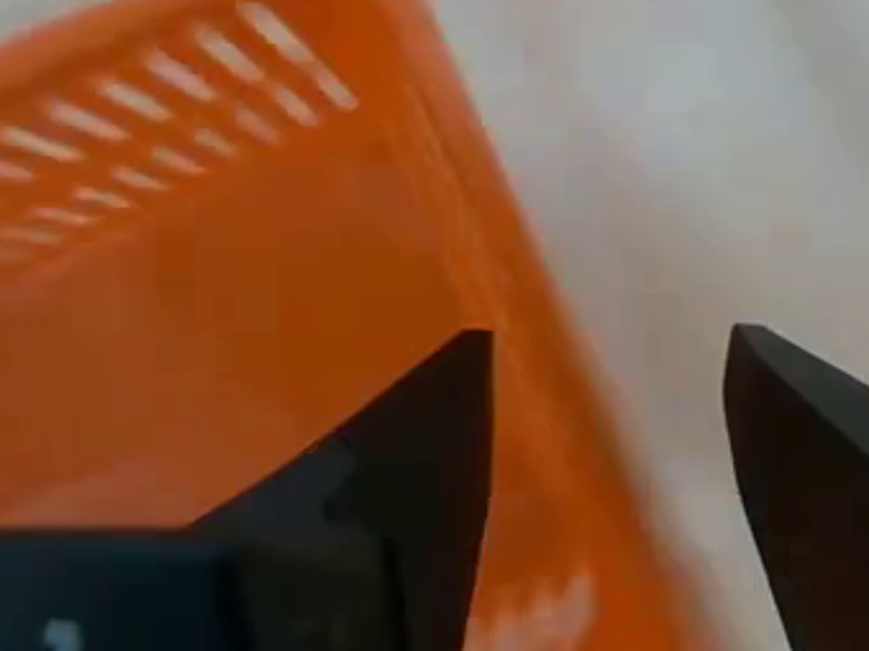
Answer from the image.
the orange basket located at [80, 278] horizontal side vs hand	left
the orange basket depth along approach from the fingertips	4.8 cm
